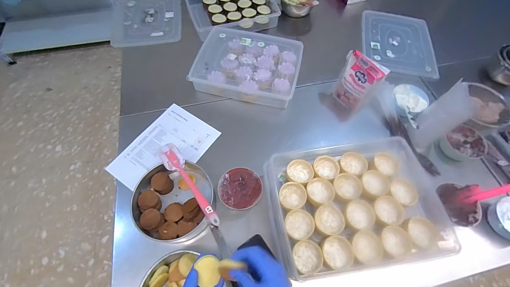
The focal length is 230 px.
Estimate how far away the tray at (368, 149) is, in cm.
56.4
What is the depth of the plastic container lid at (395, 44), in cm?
96.8
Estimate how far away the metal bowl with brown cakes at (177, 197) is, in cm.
61.4
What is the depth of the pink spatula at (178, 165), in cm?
59.0
